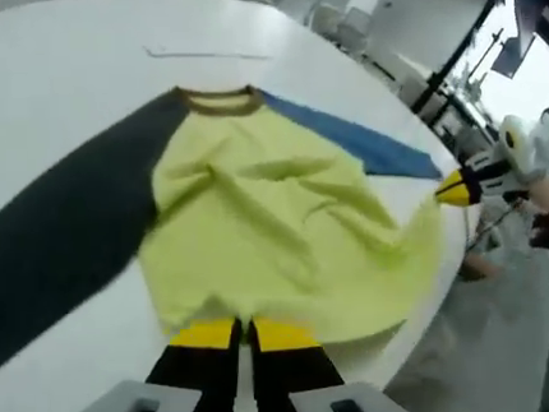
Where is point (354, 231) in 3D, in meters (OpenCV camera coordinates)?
(0.093, 0.029, 0.304)

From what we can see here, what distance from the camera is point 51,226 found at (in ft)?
0.547

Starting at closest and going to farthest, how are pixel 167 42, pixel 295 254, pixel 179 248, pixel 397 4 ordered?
pixel 179 248 < pixel 295 254 < pixel 167 42 < pixel 397 4

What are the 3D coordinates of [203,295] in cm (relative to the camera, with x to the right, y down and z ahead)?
(-5.3, 6.9, 19.6)

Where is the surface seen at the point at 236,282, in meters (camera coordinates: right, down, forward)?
(-0.030, 0.062, 0.213)

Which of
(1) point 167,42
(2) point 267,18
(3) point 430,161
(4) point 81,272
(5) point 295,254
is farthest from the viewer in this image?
(2) point 267,18

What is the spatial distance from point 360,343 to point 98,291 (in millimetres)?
232

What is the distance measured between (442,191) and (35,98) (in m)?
0.552

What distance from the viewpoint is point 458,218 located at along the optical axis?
1.544 ft

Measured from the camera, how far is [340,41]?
302.1 cm

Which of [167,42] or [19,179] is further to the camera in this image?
[167,42]

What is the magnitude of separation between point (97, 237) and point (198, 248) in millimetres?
85

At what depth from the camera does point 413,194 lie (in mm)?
430

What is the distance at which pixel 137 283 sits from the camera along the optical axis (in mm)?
180

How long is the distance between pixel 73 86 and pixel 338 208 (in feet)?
1.279

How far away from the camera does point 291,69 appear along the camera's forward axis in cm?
54.4

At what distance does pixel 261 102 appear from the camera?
1.267ft

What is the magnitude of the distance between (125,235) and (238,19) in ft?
2.509

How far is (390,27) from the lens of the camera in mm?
3751

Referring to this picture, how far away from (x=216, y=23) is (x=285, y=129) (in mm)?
463

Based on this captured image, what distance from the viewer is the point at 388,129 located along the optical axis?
0.559 metres

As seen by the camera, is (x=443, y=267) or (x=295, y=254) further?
(x=443, y=267)
